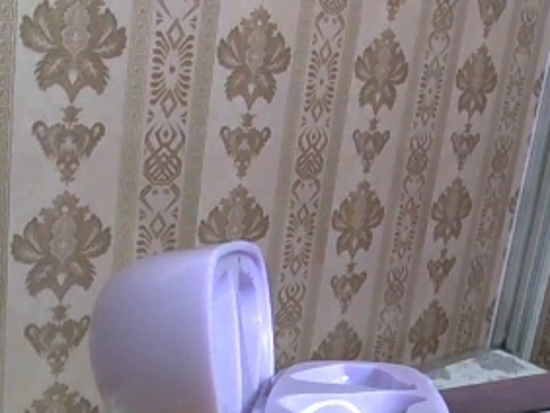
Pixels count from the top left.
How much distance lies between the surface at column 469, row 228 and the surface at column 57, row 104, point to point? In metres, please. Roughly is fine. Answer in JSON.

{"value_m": 0.49}

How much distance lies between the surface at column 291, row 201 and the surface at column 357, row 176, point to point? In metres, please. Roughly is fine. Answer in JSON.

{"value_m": 0.08}

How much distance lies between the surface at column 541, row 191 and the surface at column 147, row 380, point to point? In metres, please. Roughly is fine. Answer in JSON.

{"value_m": 0.85}

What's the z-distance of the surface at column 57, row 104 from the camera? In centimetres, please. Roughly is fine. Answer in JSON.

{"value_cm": 49}

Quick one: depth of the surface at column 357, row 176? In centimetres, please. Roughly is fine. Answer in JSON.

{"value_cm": 68}

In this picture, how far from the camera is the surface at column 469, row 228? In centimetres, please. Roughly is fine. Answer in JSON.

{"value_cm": 82}

